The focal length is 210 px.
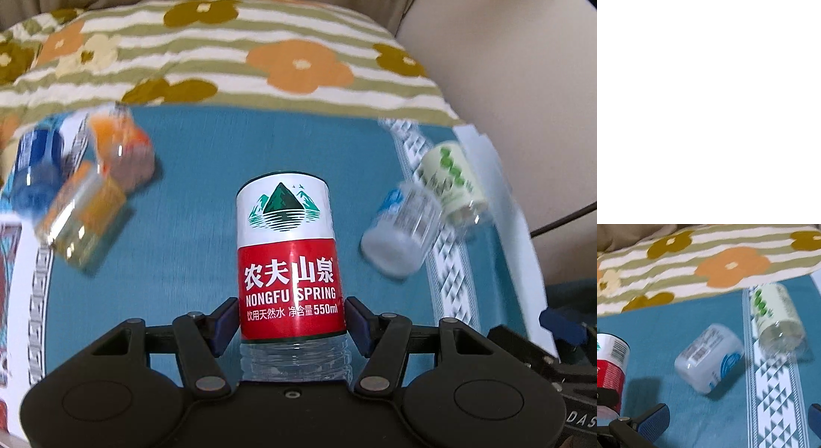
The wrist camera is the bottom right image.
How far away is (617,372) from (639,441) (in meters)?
0.176

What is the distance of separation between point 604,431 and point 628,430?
14mm

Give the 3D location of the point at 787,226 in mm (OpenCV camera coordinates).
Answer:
(394, -597, 989)

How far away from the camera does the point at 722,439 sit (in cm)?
23.7

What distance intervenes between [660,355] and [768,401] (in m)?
0.189

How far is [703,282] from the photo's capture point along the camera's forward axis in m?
0.792

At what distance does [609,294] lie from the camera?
38.24 inches

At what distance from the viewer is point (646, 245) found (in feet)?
3.825

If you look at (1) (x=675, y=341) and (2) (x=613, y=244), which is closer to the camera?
(1) (x=675, y=341)

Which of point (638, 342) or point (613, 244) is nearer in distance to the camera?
point (638, 342)

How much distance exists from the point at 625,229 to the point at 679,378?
4.613ft

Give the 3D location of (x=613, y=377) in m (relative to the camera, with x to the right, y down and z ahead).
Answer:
(-0.107, 0.044, 0.221)

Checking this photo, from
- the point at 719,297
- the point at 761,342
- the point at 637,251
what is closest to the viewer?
the point at 761,342

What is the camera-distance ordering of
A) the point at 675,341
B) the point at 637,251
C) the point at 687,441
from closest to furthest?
the point at 687,441
the point at 675,341
the point at 637,251

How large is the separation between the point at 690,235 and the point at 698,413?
3.354 ft

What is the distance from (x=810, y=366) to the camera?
10.52 inches

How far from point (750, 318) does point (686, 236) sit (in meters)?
0.897

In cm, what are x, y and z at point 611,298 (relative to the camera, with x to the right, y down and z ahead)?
(-45.9, -18.1, 93.5)

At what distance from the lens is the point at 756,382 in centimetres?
27.6

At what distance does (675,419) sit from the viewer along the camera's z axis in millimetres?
271

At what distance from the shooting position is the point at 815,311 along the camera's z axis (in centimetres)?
32.8

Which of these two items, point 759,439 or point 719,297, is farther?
point 719,297

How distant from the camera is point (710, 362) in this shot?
0.250 meters
